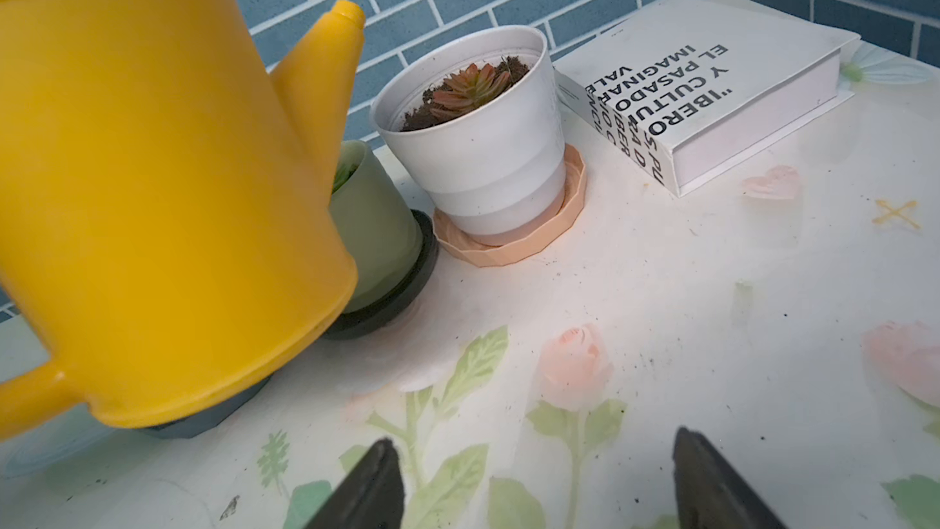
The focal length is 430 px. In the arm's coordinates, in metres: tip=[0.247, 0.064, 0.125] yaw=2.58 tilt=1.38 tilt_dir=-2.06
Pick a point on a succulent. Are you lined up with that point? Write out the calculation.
Succulent: at (471, 88)
Where the gripper would land if it went straight down: below the image
Gap right in the image: about -0.051 m
Gap up in the image: about 0.252 m
Image right, in the arm's axes = (cos(yaw), sin(yaw)) = (cos(2.58), sin(2.58)) = (-0.846, 0.533)
Image up, in the arm's axes = (-sin(yaw), cos(yaw)) = (-0.533, -0.846)
Move = gap right * image right + gap up * image up = -0.051 * (-0.846, 0.533) + 0.252 * (-0.533, -0.846) = (-0.091, -0.240) m
New position = tip + move = (0.247, 0.064) + (-0.091, -0.240) = (0.156, -0.176) m
Distance to move = sqrt((-0.091)^2 + (-0.240)^2) = 0.257 m
Lined up (within 0.02 m)? 0.257 >= 0.02, so no
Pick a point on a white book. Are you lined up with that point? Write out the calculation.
White book: at (705, 91)
Where the gripper would land if it went straight down: below the image
Gap right in the image: about 0.112 m
Gap up in the image: about 0.271 m
Image right, in the arm's axes = (cos(yaw), sin(yaw)) = (cos(2.58), sin(2.58)) = (-0.846, 0.533)
Image up, in the arm's axes = (-sin(yaw), cos(yaw)) = (-0.533, -0.846)
Move = gap right * image right + gap up * image up = 0.112 * (-0.846, 0.533) + 0.271 * (-0.533, -0.846) = (-0.239, -0.170) m
New position = tip + move = (0.247, 0.064) + (-0.239, -0.170) = (0.008, -0.106) m
Distance to move = sqrt((-0.239)^2 + (-0.170)^2) = 0.293 m
Lined up (within 0.02 m)? 0.293 >= 0.02, so no
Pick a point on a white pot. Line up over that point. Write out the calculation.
White pot: at (483, 166)
Where the gripper would land if it went straight down: below the image
Gap right in the image: about -0.048 m
Gap up in the image: about 0.193 m
Image right, in the arm's axes = (cos(yaw), sin(yaw)) = (cos(2.58), sin(2.58)) = (-0.846, 0.533)
Image up, in the arm's axes = (-sin(yaw), cos(yaw)) = (-0.533, -0.846)
Move = gap right * image right + gap up * image up = -0.048 * (-0.846, 0.533) + 0.193 * (-0.533, -0.846) = (-0.062, -0.189) m
New position = tip + move = (0.247, 0.064) + (-0.062, -0.189) = (0.185, -0.125) m
Distance to move = sqrt((-0.062)^2 + (-0.189)^2) = 0.199 m
Lined up before moving (within 0.02 m)? 0.199 >= 0.02, so no
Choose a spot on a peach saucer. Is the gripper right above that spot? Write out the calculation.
Peach saucer: at (544, 239)
Where the gripper would land if it went straight down: below the image
Gap right in the image: about -0.033 m
Gap up in the image: about 0.201 m
Image right, in the arm's axes = (cos(yaw), sin(yaw)) = (cos(2.58), sin(2.58)) = (-0.846, 0.533)
Image up, in the arm's axes = (-sin(yaw), cos(yaw)) = (-0.533, -0.846)
Move = gap right * image right + gap up * image up = -0.033 * (-0.846, 0.533) + 0.201 * (-0.533, -0.846) = (-0.079, -0.188) m
New position = tip + move = (0.247, 0.064) + (-0.079, -0.188) = (0.168, -0.124) m
Distance to move = sqrt((-0.079)^2 + (-0.188)^2) = 0.204 m
Lined up (within 0.02 m)? 0.204 >= 0.02, so no
